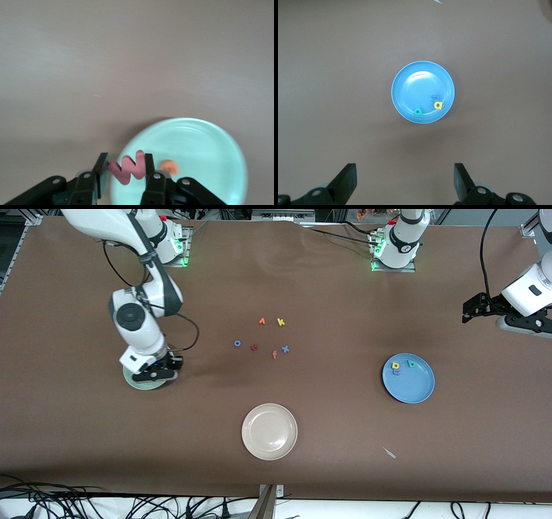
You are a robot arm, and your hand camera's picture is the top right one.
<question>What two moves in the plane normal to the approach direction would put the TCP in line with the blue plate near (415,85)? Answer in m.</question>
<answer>Right by 0.007 m; up by 0.090 m.</answer>
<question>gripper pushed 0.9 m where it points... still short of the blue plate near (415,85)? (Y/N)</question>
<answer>N.</answer>
